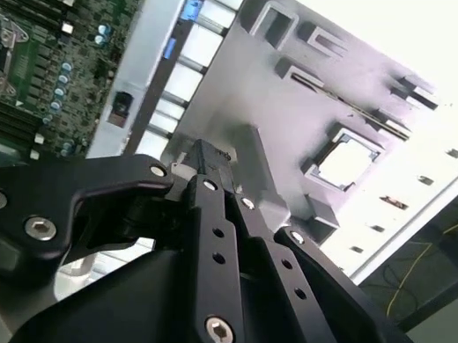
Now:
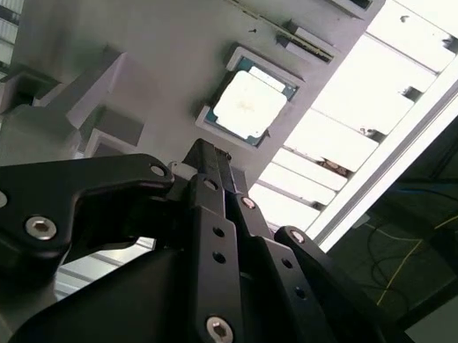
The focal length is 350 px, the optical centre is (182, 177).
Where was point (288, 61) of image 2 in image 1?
[374, 136]
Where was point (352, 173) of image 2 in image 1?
[407, 206]
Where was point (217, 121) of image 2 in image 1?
[320, 174]
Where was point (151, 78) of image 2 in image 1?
[274, 144]
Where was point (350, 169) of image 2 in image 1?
[406, 203]
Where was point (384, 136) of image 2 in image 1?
[432, 181]
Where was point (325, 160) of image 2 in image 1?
[387, 197]
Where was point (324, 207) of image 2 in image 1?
[383, 230]
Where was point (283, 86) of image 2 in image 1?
[369, 152]
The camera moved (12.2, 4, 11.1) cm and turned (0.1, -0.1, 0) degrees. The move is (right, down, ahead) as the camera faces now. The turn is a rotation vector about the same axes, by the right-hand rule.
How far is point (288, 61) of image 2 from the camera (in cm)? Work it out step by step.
Same point in image 1: (374, 136)
Lens distortion: small
Corrected for the turn = (374, 136) rotated by (-0.1, 0.1, 0) degrees = (375, 137)
Shift in x = 375 - 288 = 87 px
Pixels from centre = 375 - 182 = 193 px
Depth = (focal length · move right - pixels from centre · move ahead) / shift = (350 · 12.2 - 193 · 11.1) / 87 = (4270 - 2142.3) / 87 = 2127.7 / 87 = 24.5 cm
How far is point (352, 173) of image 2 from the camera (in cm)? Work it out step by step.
Same point in image 1: (407, 206)
Lens distortion: small
Corrected for the turn = (407, 206) rotated by (-0.1, 0.1, 0) degrees = (408, 207)
Shift in x = 408 - 352 = 56 px
Pixels from centre = 408 - 182 = 226 px
Depth = (focal length · move right - pixels from centre · move ahead) / shift = (350 · 12.2 - 226 · 11.1) / 56 = (4270 - 2508.6) / 56 = 1761.4 / 56 = 31.5 cm
